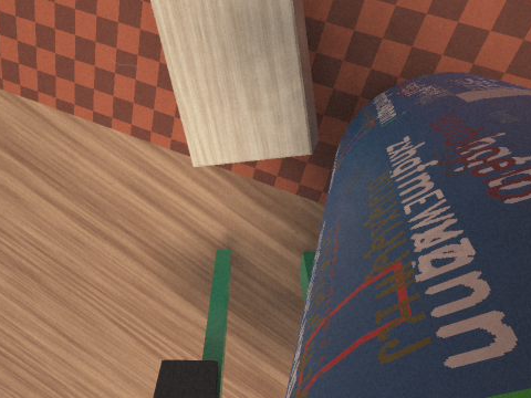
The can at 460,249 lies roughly 0.125 m from the fingertips.
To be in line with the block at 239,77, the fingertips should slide 0.010 m left.
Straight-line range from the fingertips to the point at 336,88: 0.075 m.
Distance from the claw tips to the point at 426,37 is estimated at 0.101 m.
